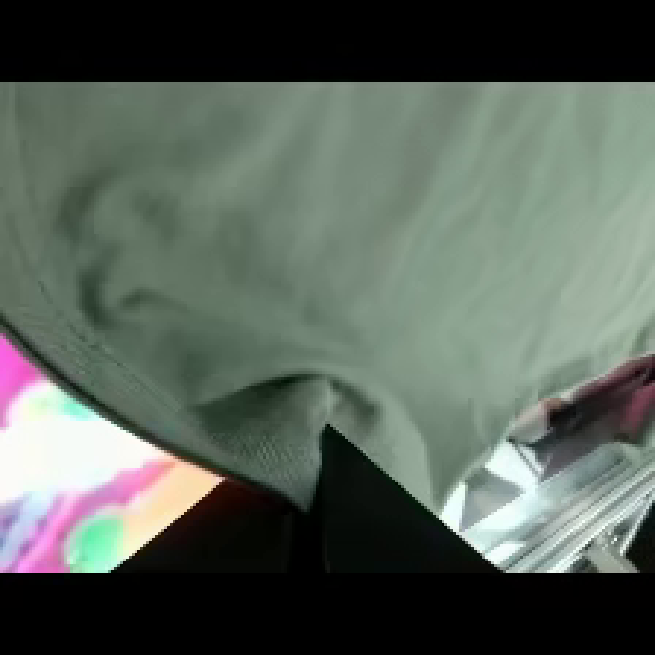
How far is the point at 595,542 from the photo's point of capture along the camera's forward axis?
57.5 centimetres

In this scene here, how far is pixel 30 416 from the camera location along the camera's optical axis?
0.18 m

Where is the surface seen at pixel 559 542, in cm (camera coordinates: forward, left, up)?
(55.1, -20.0, -16.0)

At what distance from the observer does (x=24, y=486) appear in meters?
0.19

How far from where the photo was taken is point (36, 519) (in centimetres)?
19.7

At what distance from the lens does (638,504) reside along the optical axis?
64.2cm

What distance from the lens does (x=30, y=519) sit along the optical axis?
19.6 centimetres

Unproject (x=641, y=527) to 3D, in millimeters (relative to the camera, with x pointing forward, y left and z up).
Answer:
(693, -332, -187)

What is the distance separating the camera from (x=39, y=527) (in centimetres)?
19.9

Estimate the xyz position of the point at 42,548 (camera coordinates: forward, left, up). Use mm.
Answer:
(203, 76, -61)

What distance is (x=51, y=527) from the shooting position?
7.94 inches

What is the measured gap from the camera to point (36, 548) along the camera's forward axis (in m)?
0.20
